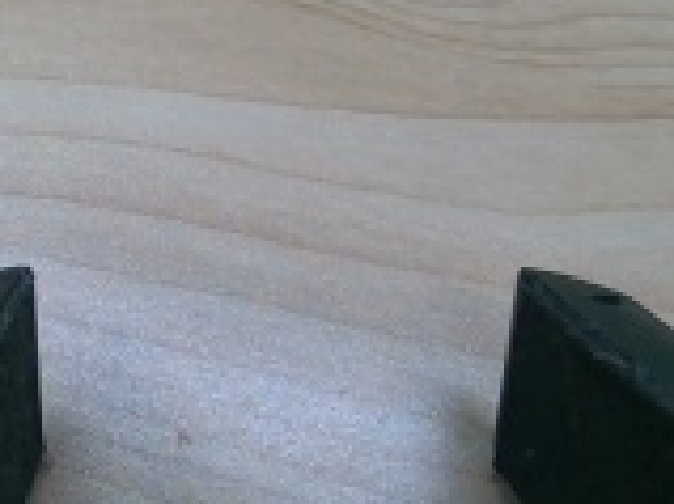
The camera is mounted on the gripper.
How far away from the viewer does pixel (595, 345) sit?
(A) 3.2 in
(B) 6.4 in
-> A
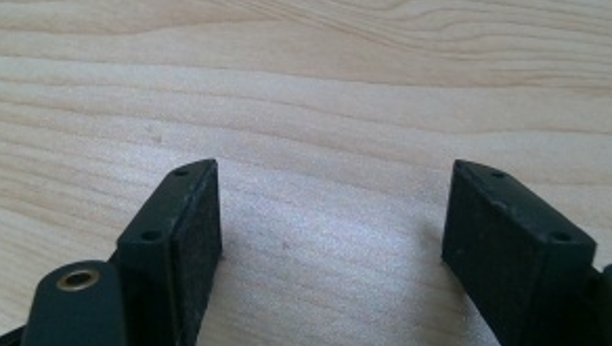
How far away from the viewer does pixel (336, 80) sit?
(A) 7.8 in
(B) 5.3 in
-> B
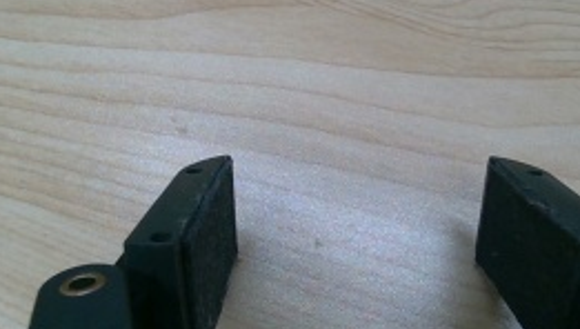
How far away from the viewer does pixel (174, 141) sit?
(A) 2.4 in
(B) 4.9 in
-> B
